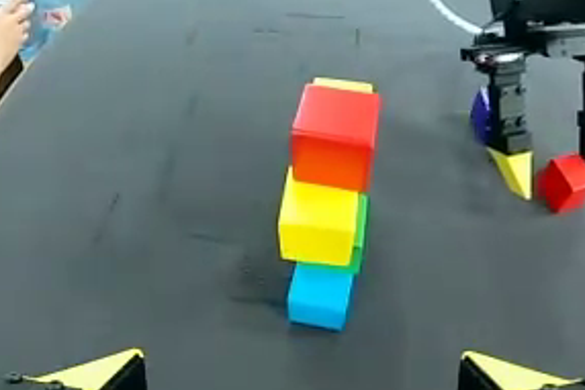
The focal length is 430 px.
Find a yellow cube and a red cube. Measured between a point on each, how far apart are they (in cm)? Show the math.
Yellow cube: pixel (318, 213), depth ≈ 17.1 cm
Red cube: pixel (332, 139), depth ≈ 15.6 cm
Gap across the image ≈ 2.8 cm
Depth gap = 17.1 - 15.6 = 1.5 cm
Distance = sqrt(gap across the image^2 + depth gap^2) = sqrt(2.8^2 + 1.5^2) = 3.2 cm
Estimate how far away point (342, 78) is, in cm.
35.6
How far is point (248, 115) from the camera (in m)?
0.330
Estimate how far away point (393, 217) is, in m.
0.275
